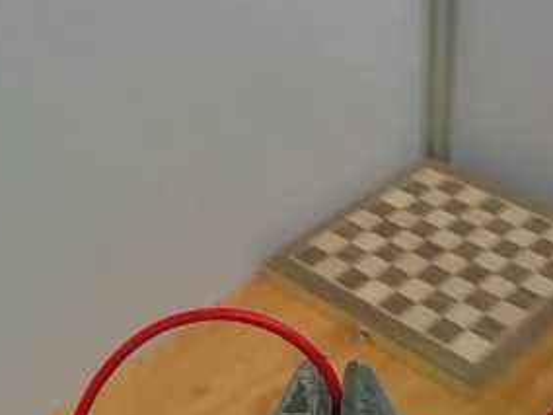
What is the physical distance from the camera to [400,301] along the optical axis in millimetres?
850

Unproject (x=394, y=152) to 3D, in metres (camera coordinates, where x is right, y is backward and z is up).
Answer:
(0.148, -1.049, 0.067)

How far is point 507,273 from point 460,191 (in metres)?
0.16

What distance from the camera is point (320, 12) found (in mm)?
871

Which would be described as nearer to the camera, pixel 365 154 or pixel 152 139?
pixel 152 139

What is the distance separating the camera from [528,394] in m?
0.76

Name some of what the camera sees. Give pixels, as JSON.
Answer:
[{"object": "red cable", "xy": [148, 336]}]

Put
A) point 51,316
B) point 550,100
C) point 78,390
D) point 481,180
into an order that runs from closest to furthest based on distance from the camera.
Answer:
point 51,316, point 78,390, point 550,100, point 481,180

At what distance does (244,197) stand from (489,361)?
0.992ft

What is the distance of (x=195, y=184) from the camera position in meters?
0.83

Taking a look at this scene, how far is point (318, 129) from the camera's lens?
3.055 ft

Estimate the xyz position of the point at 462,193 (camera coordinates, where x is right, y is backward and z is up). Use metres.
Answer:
(0.225, -1.005, 0.016)

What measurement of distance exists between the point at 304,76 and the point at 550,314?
1.143 ft

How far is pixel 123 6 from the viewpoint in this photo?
71.0cm

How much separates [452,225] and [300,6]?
297 mm

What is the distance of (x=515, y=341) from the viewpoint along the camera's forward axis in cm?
78.7

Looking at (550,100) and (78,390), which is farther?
(550,100)

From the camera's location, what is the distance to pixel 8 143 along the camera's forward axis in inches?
26.69
